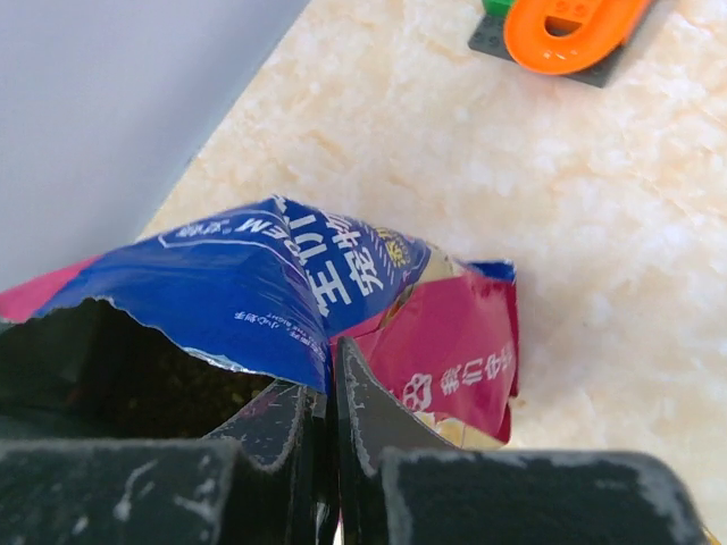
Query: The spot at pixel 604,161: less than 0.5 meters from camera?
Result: Yes
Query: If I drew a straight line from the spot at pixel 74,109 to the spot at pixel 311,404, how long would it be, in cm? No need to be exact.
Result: 58
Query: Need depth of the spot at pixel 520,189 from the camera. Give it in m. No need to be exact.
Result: 0.42
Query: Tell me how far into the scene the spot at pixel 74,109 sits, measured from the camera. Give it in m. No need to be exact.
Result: 0.53
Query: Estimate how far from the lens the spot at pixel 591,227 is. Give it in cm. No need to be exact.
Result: 39
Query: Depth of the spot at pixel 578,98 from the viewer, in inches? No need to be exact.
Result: 16
